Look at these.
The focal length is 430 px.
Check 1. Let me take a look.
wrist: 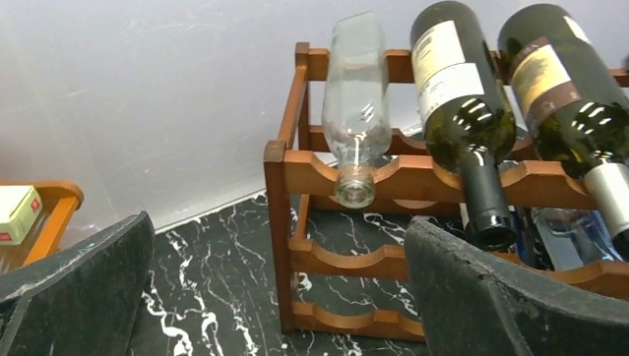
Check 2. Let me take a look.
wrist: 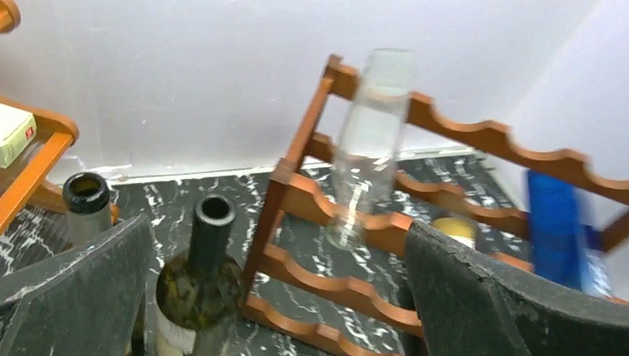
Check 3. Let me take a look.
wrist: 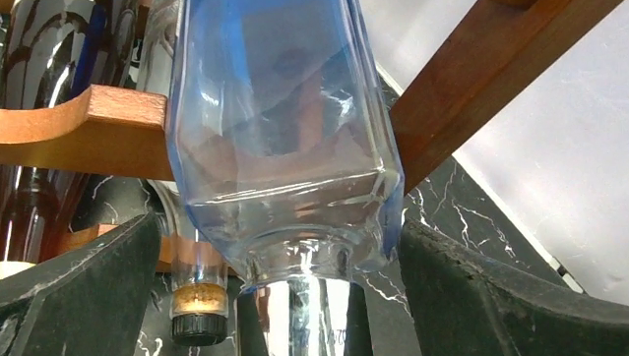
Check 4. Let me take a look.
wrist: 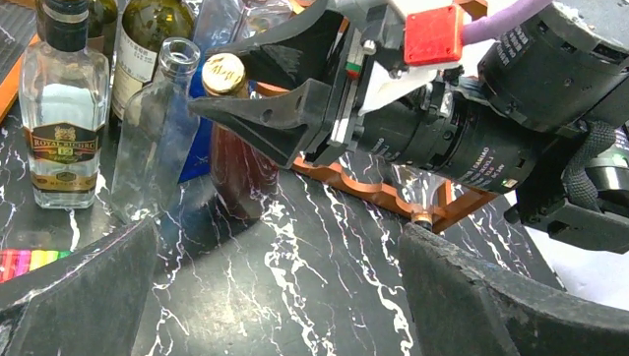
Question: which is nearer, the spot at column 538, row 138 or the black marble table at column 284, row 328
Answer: The spot at column 538, row 138.

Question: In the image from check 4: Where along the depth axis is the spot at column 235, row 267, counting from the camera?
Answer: The camera is 21 inches from the spot at column 235, row 267.

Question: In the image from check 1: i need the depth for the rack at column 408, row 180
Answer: Roughly 14 inches.

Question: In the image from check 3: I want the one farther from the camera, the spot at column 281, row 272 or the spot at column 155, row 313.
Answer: My answer is the spot at column 155, row 313.

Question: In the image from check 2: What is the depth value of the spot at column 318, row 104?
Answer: Roughly 18 inches from the viewpoint.

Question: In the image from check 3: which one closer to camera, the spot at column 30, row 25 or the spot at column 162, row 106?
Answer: the spot at column 162, row 106

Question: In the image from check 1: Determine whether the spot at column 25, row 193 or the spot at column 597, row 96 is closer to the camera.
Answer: The spot at column 597, row 96 is closer.

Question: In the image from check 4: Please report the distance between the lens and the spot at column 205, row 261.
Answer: Roughly 20 inches.

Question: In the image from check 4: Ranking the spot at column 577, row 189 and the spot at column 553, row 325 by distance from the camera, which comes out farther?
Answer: That's the spot at column 577, row 189.

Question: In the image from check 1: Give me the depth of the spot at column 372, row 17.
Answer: The depth is 19 inches.

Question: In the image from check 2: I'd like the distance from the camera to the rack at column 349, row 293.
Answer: 17 inches.

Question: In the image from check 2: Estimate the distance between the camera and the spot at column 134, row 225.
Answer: That's 5 inches.

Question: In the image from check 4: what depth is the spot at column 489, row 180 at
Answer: Depth: 10 inches.

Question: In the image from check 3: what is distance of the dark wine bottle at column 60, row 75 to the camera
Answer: It's 9 inches away.

